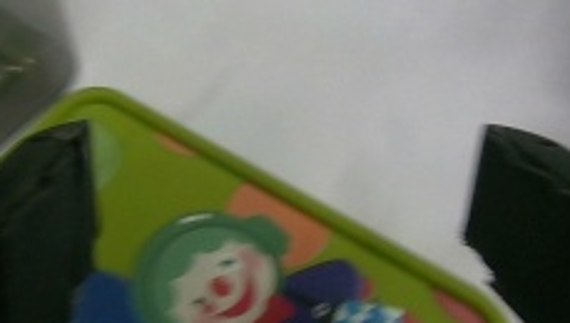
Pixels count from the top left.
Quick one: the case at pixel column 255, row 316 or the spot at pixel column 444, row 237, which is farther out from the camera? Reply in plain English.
As for the spot at pixel column 444, row 237 and the case at pixel column 255, row 316, the farther away is the spot at pixel column 444, row 237.
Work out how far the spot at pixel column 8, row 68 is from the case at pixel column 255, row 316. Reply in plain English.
The 3D distance between the spot at pixel column 8, row 68 and the case at pixel column 255, row 316 comes to 12.6 cm.
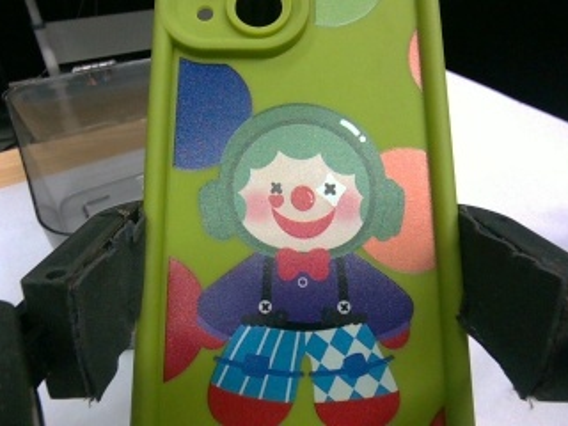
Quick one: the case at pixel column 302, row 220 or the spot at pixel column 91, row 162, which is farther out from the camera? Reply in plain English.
As for the spot at pixel column 91, row 162 and the case at pixel column 302, row 220, the farther away is the spot at pixel column 91, row 162.
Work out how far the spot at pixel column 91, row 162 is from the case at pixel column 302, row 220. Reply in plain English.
The 3D distance between the spot at pixel column 91, row 162 and the case at pixel column 302, row 220 comes to 30.9 cm.
